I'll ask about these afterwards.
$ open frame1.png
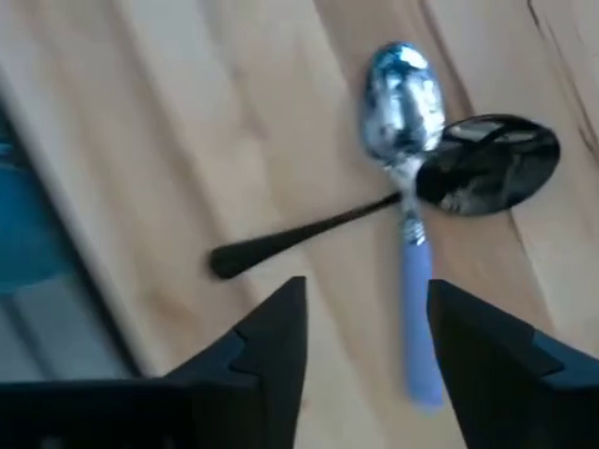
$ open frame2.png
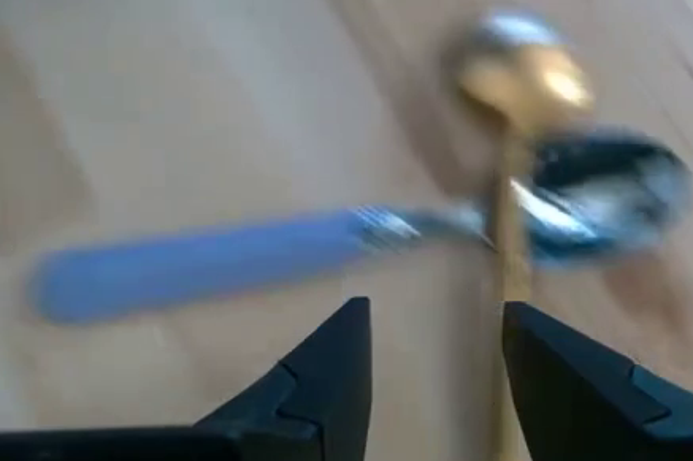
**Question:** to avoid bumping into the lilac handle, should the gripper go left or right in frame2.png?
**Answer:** right

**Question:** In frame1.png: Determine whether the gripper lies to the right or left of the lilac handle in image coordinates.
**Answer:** left

